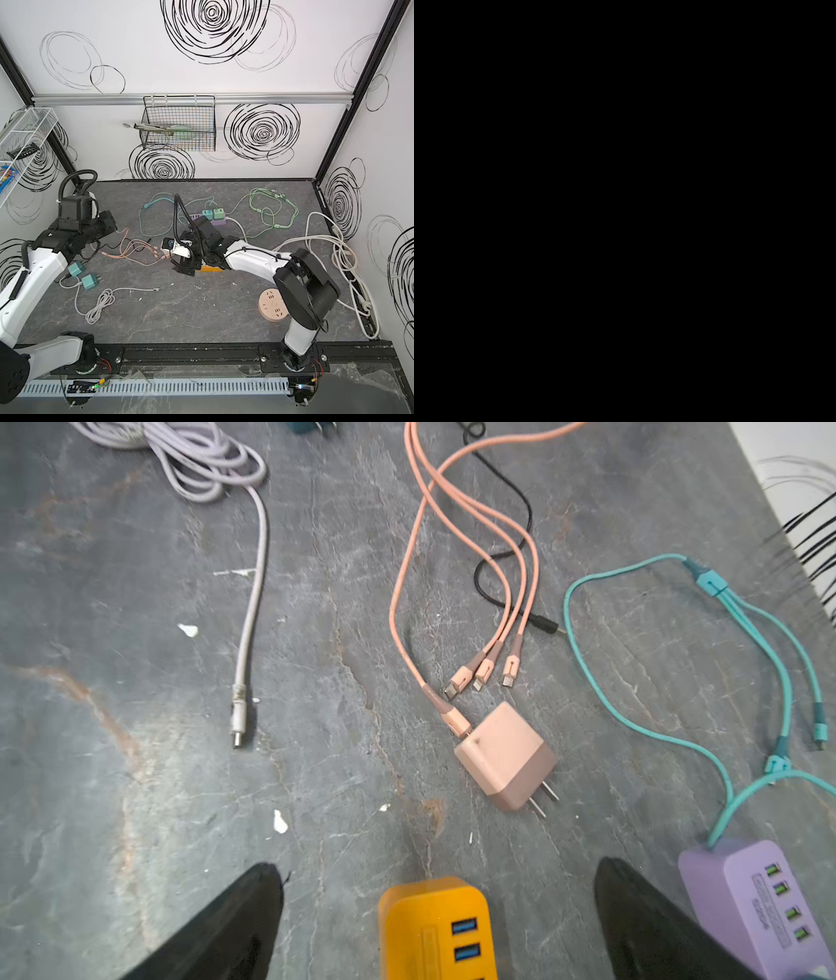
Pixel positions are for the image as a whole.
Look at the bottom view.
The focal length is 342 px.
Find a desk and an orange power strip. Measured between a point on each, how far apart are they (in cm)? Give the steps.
Desk: pixel (118, 694), depth ≈ 18.0 cm
Orange power strip: pixel (436, 934), depth ≈ 15.2 cm
Gap across the image ≈ 19.5 cm
Depth gap = 18.0 - 15.2 = 2.8 cm
Distance = √(gap across the image² + depth gap²) = √(19.5² + 2.8²) = 19.7 cm
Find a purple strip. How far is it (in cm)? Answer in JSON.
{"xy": [742, 906], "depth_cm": 19.1}
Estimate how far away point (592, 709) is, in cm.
24.6
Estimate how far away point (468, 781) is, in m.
0.209
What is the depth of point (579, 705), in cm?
24.4
